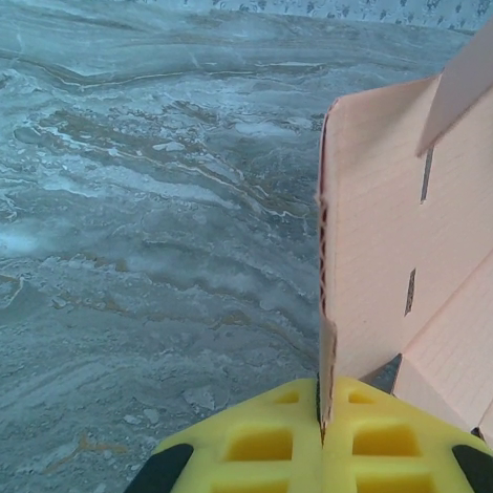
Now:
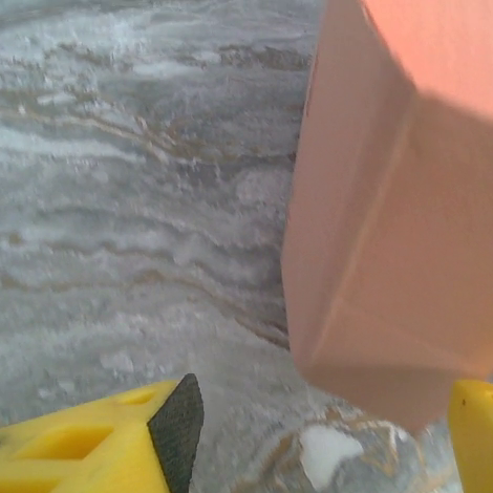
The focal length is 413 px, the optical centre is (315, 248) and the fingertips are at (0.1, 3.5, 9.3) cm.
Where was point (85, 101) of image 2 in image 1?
[192, 151]
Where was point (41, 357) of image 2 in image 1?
[131, 382]
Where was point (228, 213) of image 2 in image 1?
[312, 266]
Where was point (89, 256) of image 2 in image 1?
[183, 290]
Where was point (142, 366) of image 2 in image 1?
[222, 405]
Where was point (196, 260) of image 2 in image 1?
[280, 307]
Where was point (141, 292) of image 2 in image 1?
[227, 331]
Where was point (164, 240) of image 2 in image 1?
[252, 284]
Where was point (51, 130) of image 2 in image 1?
[162, 173]
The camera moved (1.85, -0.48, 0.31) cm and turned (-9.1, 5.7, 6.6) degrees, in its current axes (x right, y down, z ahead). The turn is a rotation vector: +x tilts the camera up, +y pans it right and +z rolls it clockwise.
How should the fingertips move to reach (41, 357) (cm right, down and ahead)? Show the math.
Same point in image 1: (131, 382)
Lens distortion: small
With the camera's turn undone = (131, 382) rotated by (9.1, -5.7, -6.6) degrees = (102, 340)
Disparity in x = 102 - 41 = 61 px
Pixels from centre = 102 - 315 = -213 px
Depth = (focal length * move right - pixels from centre * move ahead) / disparity = (413 * 1.85 - (-213) * 0.31) / 61 = (764.05 - (-66.03)) / 61 = 830.08 / 61 = 13.6 cm
Right of the camera: about -9.2 cm
Down from the camera: about 3.6 cm
From the fingertips = (right, down, depth) - fingertips = (-9.2, 3.6, 13.6) - (0.1, 3.5, 9.3) = (-9.3, 0.1, 4.3) cm
Is that point where the fingertips would close? no
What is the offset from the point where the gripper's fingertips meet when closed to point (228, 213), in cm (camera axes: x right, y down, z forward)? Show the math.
Same point in image 1: (312, 266)
Lens distortion: small
With the camera's turn undone = (312, 266) rotated by (9.1, -5.7, -6.6) degrees = (269, 203)
Disparity in x = 269 - 228 = 41 px
Pixels from centre = 269 - 315 = -46 px
Depth = (focal length * move right - pixels from centre * move ahead) / disparity = (413 * 1.85 - (-46) * 0.31) / 41 = (764.05 - (-14.26)) / 41 = 778.31 / 41 = 19.0 cm
Right of the camera = (x - centre x) * depth / focal length = (228 - 315) * 19.0 / 413 = -4.0 cm
Down from the camera = (y - centre y) * depth / focal length = (213 - 248) * 19.0 / 413 = -1.6 cm
From the fingertips = (right, down, depth) - fingertips = (-4.0, -1.6, 19.0) - (0.1, 3.5, 9.3) = (-4.1, -5.1, 9.7) cm
Is that point where the fingertips would close? no
